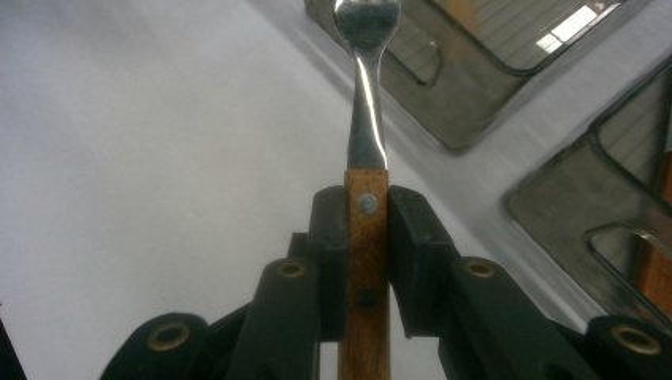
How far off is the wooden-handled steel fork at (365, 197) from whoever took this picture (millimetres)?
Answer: About 86 millimetres from the camera.
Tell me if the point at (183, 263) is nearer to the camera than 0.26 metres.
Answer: Yes.
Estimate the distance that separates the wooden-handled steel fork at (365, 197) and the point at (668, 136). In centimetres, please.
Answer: About 21.7 centimetres, straight-line.
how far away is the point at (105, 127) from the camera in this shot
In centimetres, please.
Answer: I'd estimate 21.0 centimetres.
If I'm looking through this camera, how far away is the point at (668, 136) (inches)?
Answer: Roughly 7.8 inches.
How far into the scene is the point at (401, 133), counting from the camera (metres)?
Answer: Roughly 0.208 metres from the viewpoint.
